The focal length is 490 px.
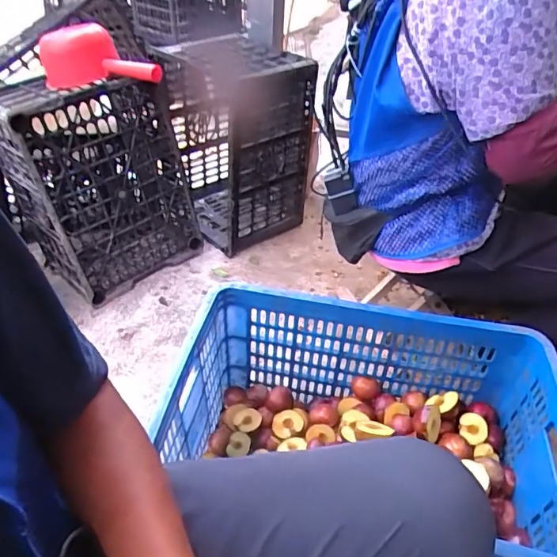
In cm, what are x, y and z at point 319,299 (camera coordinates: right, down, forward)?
(6.6, 3.4, 79.7)

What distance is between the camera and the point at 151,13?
8.045 feet

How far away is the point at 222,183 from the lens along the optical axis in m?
1.630

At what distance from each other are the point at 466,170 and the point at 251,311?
41.5 cm

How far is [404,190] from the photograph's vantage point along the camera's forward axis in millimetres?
797

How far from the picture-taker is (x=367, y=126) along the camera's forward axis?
2.649ft

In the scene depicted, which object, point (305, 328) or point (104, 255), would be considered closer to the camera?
point (305, 328)

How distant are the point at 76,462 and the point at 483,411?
0.670 metres

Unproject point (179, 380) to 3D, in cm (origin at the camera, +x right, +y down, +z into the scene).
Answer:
(-13.5, 14.0, 66.9)

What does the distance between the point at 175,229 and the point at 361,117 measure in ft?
2.192

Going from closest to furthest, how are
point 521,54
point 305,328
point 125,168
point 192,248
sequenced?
point 521,54 < point 305,328 < point 125,168 < point 192,248

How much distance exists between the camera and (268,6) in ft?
5.031

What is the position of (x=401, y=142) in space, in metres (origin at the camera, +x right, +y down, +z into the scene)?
(0.194, -0.215, 0.771)

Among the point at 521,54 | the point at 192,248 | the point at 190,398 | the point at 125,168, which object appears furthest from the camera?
the point at 192,248

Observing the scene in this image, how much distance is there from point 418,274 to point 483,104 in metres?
0.307

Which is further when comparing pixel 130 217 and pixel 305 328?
pixel 130 217

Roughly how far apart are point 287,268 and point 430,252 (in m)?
0.565

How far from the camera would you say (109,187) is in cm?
114.1

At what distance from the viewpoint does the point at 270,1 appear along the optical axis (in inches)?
59.45

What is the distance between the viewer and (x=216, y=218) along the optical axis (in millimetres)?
1477

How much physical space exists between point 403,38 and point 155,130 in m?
0.665

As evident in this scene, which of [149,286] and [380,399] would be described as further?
[149,286]

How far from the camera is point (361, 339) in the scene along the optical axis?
0.820 meters
